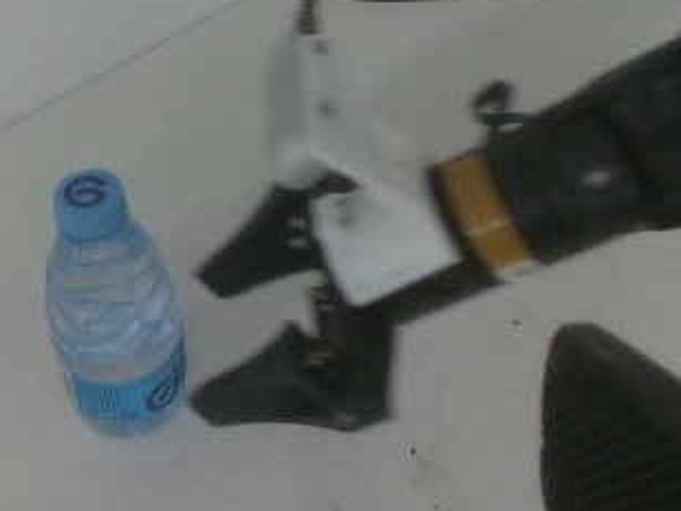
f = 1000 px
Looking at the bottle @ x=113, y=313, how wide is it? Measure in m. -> 0.06 m
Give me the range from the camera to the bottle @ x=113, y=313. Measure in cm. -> 46 cm
